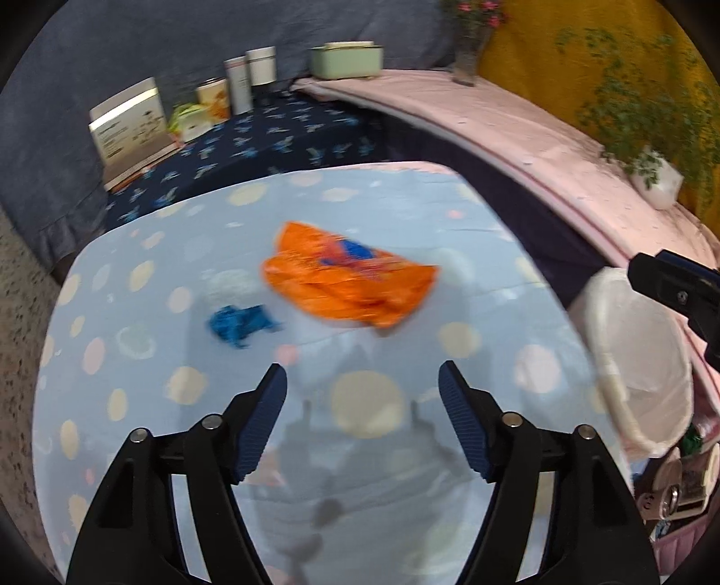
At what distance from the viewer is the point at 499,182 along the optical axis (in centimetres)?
51.4

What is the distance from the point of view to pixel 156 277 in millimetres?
247

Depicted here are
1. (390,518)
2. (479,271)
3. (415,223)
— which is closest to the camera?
(390,518)

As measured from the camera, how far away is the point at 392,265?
25.0cm

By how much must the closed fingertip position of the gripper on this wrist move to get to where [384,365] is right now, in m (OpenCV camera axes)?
(0.018, 0.020, 0.072)

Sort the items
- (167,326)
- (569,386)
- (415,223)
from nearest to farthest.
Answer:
(569,386) → (167,326) → (415,223)

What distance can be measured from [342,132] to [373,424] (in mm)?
627

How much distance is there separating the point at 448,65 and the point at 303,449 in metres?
1.376

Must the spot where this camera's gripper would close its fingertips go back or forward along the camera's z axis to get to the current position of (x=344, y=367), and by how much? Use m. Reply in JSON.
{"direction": "forward", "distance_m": 0.071}

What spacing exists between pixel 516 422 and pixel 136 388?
275 mm

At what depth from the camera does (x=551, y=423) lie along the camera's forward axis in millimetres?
168

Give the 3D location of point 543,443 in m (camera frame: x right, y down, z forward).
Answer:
(0.058, 0.048, 0.064)

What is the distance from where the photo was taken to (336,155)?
0.621 m

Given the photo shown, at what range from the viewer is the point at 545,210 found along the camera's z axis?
17.61 inches

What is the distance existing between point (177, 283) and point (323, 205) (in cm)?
18.6

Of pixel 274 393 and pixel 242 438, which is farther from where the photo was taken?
pixel 274 393

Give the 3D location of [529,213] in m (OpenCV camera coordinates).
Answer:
(0.360, -0.169, 0.495)

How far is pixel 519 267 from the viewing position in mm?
263

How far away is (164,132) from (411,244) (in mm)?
733

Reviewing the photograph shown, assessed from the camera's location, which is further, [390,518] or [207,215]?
[207,215]

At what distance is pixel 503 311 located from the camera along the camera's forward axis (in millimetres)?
232

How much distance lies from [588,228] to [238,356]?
0.468 meters

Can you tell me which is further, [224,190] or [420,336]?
[224,190]

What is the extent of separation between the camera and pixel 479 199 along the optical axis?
339 mm

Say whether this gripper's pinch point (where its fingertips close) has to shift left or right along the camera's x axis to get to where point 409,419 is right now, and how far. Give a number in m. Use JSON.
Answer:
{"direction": "right", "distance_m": 0.034}

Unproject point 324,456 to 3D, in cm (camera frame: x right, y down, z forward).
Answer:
(-2.4, 11.1, 16.2)

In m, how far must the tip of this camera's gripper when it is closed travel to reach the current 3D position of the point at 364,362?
0.076
